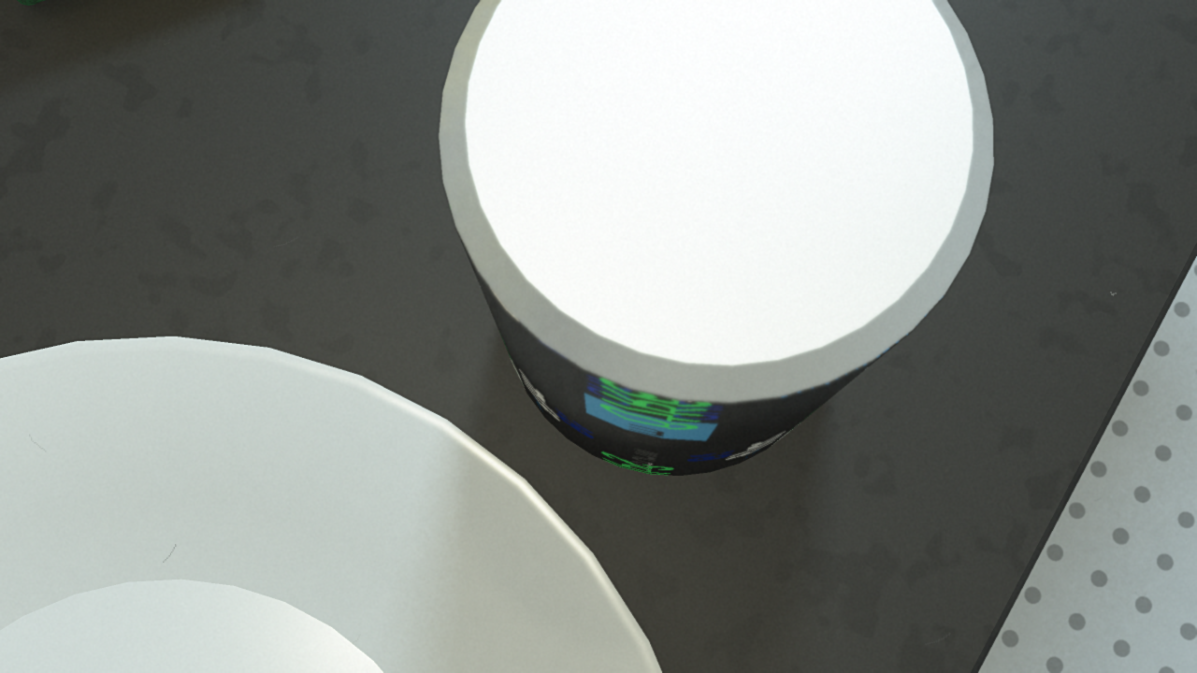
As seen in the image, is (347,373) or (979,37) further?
(979,37)

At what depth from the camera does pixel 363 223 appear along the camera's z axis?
26.3 cm

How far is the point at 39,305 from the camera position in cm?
25.9

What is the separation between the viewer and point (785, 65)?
15.2cm

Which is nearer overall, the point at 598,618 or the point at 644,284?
the point at 644,284

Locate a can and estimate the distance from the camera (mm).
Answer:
(710, 205), 148 mm

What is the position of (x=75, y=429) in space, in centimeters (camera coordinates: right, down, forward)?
(-10.7, 1.9, 23.6)

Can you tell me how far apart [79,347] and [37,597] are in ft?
0.178

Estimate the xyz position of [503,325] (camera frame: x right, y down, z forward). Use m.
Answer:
(-0.014, -0.002, 0.175)

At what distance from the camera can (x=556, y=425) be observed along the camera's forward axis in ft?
0.787

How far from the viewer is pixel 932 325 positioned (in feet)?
0.843

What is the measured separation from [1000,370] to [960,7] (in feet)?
0.286

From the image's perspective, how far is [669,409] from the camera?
0.156m

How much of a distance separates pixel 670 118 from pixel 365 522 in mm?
122

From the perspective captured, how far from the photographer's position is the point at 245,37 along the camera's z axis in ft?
0.894

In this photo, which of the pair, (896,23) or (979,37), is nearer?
(896,23)

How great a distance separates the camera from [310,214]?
0.863ft

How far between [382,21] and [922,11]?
6.12 inches
